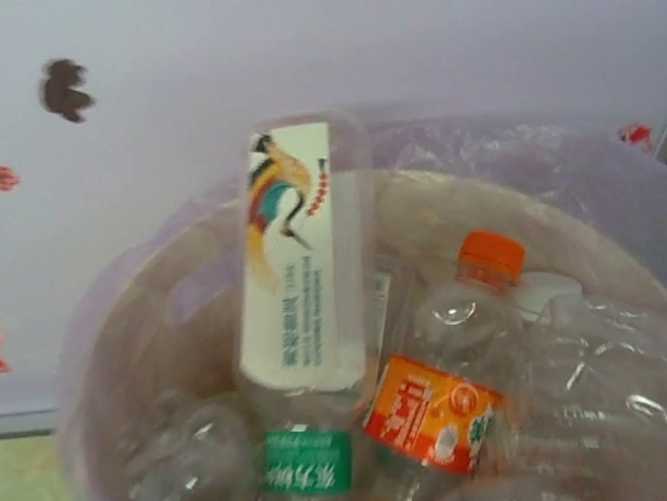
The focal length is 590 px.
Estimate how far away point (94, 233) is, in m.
0.45
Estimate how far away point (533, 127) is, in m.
0.29
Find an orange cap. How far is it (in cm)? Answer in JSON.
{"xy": [491, 254], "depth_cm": 28.7}
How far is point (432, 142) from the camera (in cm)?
31.2
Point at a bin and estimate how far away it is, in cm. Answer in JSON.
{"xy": [97, 402], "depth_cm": 24.8}
